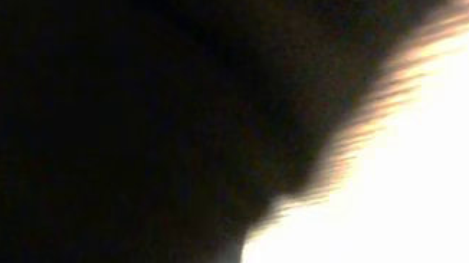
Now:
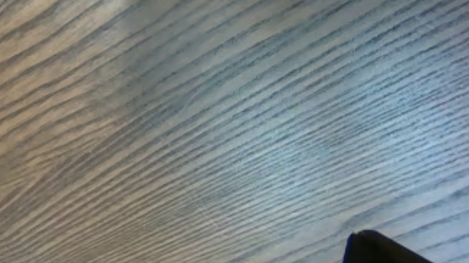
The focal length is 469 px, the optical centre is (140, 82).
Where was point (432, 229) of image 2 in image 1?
out of view
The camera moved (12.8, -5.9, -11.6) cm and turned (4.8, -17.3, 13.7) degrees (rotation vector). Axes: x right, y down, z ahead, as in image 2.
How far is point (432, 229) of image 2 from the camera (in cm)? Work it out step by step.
In image 1: out of view, so can't triangulate
Depth: about 20.2 cm
